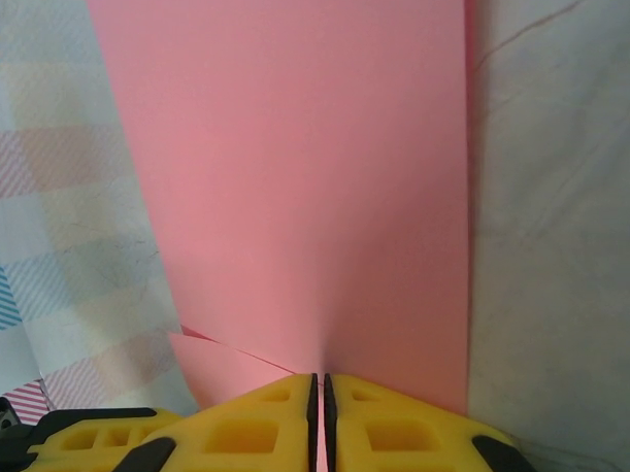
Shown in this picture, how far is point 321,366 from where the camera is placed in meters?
0.093

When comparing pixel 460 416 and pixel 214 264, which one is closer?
pixel 460 416

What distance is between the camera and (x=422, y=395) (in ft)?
0.243

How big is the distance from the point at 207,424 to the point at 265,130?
5.5cm

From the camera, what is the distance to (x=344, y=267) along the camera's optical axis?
0.255ft

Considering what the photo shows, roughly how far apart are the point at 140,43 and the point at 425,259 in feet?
0.298

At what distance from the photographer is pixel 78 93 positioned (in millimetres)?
156

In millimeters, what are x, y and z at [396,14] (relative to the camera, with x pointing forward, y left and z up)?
(57, -11, 31)

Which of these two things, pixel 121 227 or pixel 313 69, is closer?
pixel 313 69

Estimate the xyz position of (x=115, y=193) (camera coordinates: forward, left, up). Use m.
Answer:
(0.157, 0.077, 0.017)

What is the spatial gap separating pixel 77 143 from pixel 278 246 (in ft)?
0.436

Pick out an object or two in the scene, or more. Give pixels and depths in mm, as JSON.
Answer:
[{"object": "paper plane", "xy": [321, 178], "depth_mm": 75}]

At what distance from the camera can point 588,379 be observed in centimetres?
5.4

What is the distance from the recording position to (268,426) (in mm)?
68

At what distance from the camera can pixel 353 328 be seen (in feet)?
0.266

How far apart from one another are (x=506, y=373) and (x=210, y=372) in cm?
10.1

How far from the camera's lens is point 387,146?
0.209ft
